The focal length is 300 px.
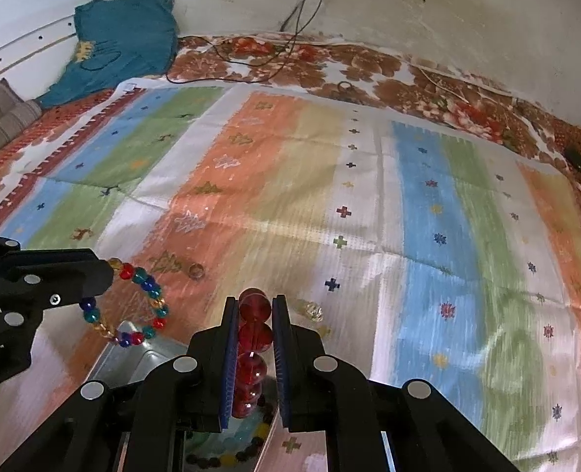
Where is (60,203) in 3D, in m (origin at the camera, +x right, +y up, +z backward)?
(-0.357, 0.051, -0.370)

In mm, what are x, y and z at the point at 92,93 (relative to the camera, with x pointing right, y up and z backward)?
(-552, 410, -651)

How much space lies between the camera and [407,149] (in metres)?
0.528

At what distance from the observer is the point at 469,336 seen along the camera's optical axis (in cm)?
28.6

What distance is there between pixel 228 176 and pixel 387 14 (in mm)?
741

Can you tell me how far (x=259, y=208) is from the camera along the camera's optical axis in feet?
1.284

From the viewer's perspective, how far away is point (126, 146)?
0.475m

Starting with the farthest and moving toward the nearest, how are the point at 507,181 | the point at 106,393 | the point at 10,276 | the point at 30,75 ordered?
1. the point at 30,75
2. the point at 507,181
3. the point at 10,276
4. the point at 106,393

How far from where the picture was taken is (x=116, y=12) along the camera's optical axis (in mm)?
726

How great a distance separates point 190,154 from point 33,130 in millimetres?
510

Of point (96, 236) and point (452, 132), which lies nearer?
point (96, 236)

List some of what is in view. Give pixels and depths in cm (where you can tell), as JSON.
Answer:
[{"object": "multicoloured bracelet", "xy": [136, 307]}, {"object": "metal tray", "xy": [128, 359], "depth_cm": 21.9}]

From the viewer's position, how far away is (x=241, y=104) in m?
0.584

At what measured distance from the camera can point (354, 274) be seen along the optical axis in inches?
13.06

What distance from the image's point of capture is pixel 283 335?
94 mm

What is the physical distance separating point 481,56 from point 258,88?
2.332 feet

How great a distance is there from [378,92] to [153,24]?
0.771 metres

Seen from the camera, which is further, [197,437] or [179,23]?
[179,23]
